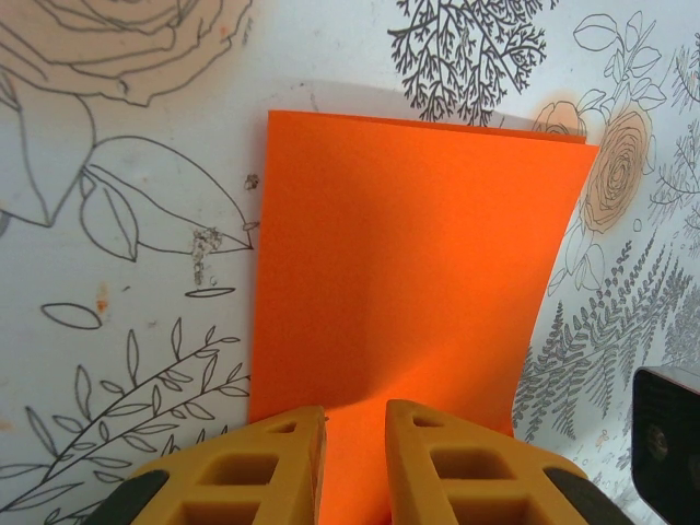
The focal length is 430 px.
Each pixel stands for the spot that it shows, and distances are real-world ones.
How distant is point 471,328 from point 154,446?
7.9 cm

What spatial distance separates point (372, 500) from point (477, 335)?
5.3 cm

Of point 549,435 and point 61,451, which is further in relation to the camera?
point 549,435

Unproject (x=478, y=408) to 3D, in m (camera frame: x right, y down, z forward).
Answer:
(0.041, 0.045, 0.132)

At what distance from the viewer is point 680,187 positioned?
0.174 meters

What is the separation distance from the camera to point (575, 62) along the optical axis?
10.5cm

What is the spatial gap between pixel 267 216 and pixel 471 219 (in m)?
0.049

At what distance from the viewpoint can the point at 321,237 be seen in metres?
0.076

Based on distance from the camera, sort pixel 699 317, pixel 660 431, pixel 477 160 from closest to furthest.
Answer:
pixel 477 160, pixel 660 431, pixel 699 317

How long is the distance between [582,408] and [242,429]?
0.174m

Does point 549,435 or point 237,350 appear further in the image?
point 549,435

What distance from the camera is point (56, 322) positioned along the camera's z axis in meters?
0.057

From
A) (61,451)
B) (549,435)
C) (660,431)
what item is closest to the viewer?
(61,451)

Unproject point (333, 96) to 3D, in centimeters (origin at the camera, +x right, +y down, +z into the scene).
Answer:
(-0.2, -2.7, 7.0)

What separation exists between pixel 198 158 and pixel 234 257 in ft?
0.055

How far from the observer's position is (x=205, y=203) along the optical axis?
64 millimetres

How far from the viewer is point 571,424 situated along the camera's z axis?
19.1cm

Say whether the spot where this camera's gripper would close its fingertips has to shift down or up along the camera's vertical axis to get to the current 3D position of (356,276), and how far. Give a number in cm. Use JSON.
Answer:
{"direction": "up", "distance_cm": 3.2}

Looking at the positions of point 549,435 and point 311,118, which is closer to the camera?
point 311,118

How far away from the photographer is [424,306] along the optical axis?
9.9 centimetres

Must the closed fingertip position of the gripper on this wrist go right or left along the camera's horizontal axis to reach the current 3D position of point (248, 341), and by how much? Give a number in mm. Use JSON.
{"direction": "left", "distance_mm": 19}

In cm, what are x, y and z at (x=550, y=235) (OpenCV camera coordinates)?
(5.7, -0.8, 12.0)

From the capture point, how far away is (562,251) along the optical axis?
0.133m

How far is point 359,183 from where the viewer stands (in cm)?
7.6

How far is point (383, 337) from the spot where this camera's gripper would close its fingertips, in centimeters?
2.0

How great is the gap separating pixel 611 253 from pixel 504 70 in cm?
9.8

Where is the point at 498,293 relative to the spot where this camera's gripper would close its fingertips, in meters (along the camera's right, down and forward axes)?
(0.039, -0.027, 0.021)
